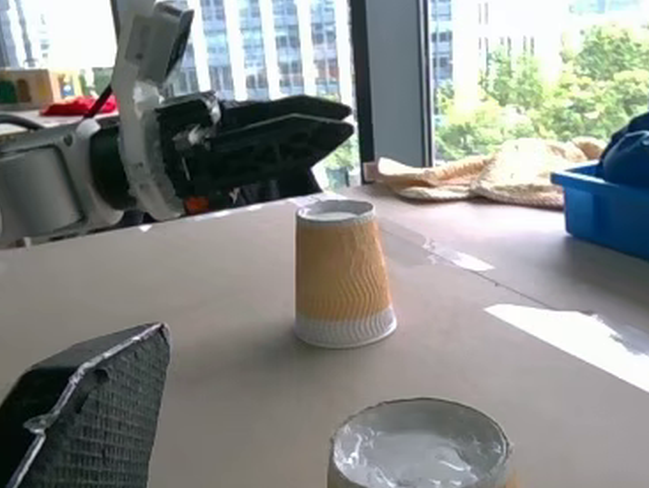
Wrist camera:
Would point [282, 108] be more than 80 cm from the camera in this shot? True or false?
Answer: false
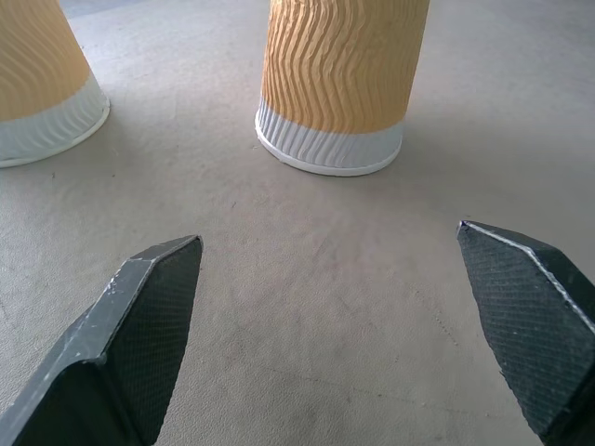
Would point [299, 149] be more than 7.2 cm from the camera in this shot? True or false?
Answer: true
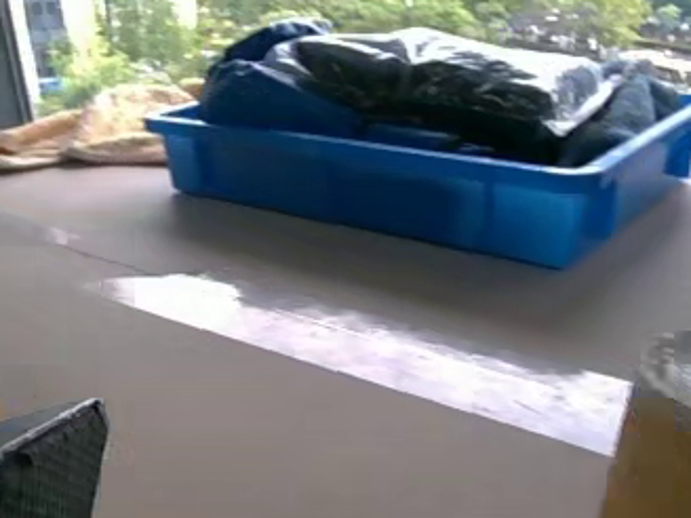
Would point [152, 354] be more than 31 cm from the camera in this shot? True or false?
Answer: true
